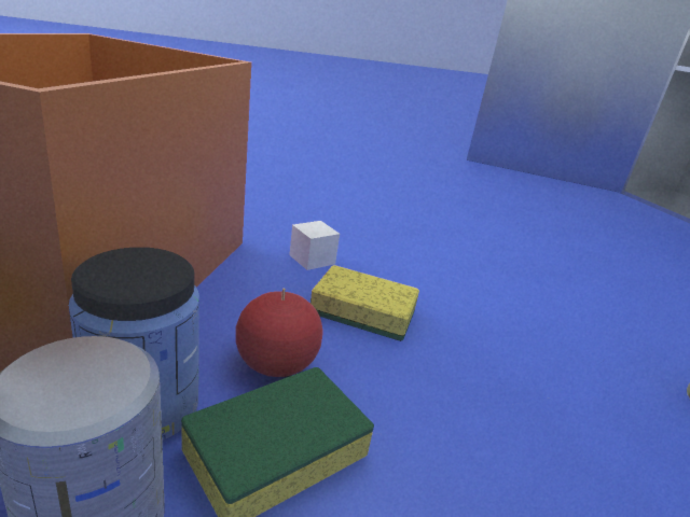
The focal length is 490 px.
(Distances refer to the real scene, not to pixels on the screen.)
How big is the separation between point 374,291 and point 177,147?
0.24m

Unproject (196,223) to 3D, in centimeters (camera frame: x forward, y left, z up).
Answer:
(48.7, 14.8, 3.5)

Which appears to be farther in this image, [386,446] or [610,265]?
[610,265]

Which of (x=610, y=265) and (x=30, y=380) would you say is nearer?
(x=30, y=380)

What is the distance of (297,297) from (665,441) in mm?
333

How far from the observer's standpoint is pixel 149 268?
312 millimetres

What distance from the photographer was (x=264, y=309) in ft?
1.27

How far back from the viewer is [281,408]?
34.0 centimetres

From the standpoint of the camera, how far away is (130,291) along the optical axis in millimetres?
286

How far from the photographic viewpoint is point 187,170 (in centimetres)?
44.4

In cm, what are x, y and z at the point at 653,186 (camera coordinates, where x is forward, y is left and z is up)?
(115.5, -73.3, 17.0)

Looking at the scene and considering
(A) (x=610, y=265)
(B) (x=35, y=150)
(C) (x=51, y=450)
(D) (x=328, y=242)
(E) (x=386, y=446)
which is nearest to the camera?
(C) (x=51, y=450)

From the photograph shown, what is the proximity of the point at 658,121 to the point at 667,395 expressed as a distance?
0.82 meters

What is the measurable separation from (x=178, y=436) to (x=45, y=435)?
0.15 metres

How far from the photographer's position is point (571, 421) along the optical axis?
41.5 cm

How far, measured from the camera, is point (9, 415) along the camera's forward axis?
0.678ft

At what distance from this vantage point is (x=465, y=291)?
0.60m
